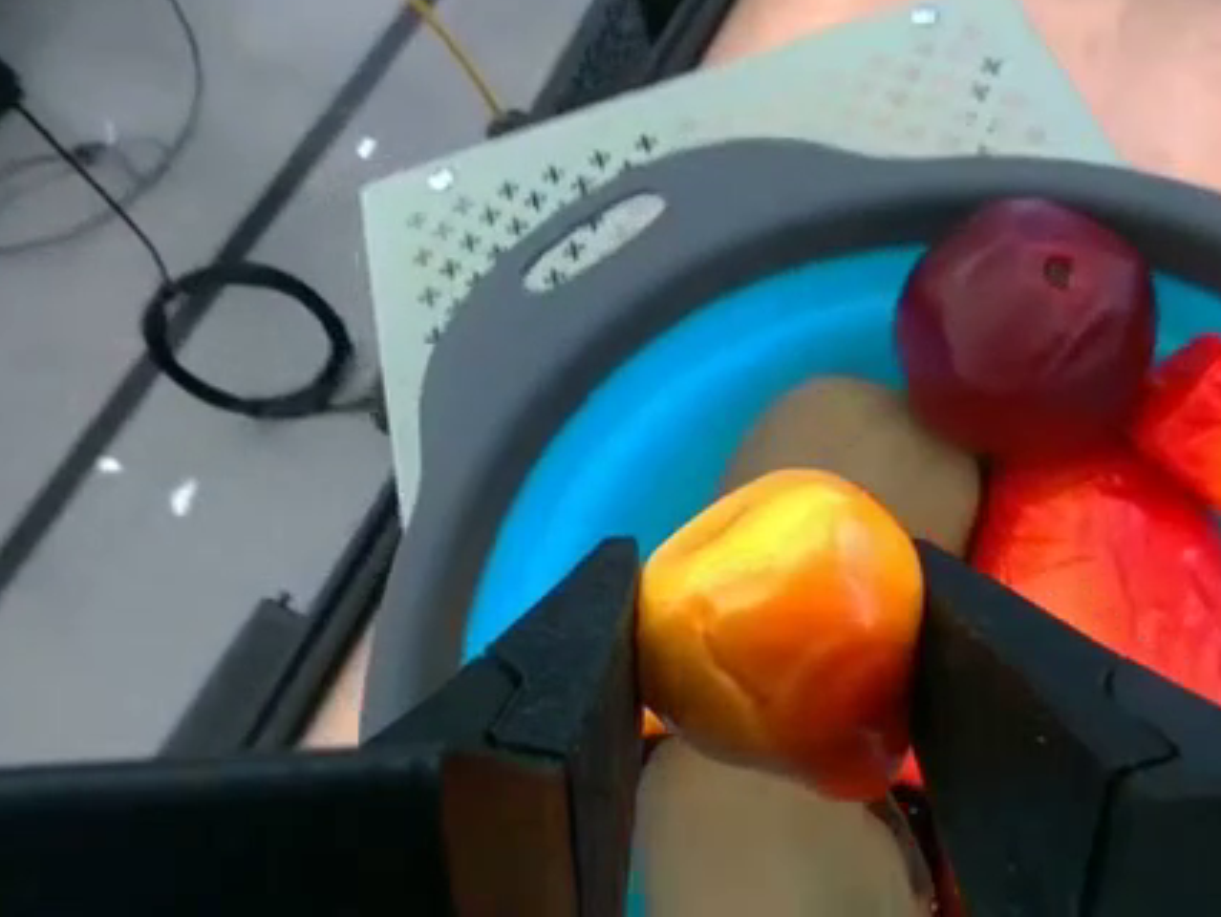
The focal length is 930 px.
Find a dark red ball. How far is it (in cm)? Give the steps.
Pixel: (1027, 319)
Opposite edges: (895, 326), (1153, 326)
Apparent size = 1153 - 895 = 258 px
True size ≈ 4.4 cm
Distance from the camera = focal length · true size / apparent size = 930 · 4.4 / 258 = 15.9 cm
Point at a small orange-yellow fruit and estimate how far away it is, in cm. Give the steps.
Pixel: (783, 623)
Opposite edges: (760, 770), (797, 471)
Apparent size = √((797 - 760)² + (770 - 471)²) = 301 px
True size ≈ 2.9 cm
Distance from the camera = focal length · true size / apparent size = 930 · 2.9 / 301 = 9.0 cm
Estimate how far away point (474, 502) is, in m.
0.171
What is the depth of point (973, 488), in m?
0.184
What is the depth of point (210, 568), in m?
1.414
